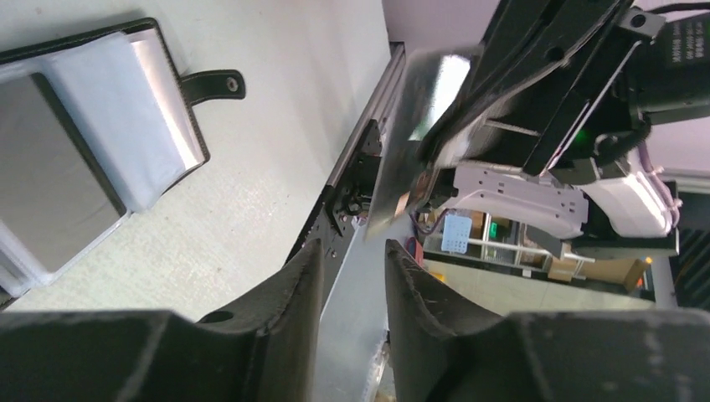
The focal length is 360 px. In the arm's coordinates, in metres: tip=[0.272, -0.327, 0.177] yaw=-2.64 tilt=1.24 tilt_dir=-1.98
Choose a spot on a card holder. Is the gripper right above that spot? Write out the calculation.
Card holder: pixel (105, 79)
Going straight down, the gripper lands at: (112, 207)
Error right in the image ≈ 0.009 m
Error up in the image ≈ 0.072 m
Image right, in the arm's axes = (cos(yaw), sin(yaw)) = (cos(-2.64), sin(-2.64)) = (-0.877, -0.481)
Image up, in the arm's axes = (-sin(yaw), cos(yaw)) = (0.481, -0.877)
Move = error right × image right + error up × image up = 0.009 × (-0.877, -0.481) + 0.072 × (0.481, -0.877) = (0.027, -0.067) m
New position = tip + move = (0.272, -0.327) + (0.027, -0.067) = (0.299, -0.394) m
Distance to move = √(0.027² + (-0.067)²) = 0.072 m
Lined up (within 0.02 m)? 0.072 ≥ 0.02, so no
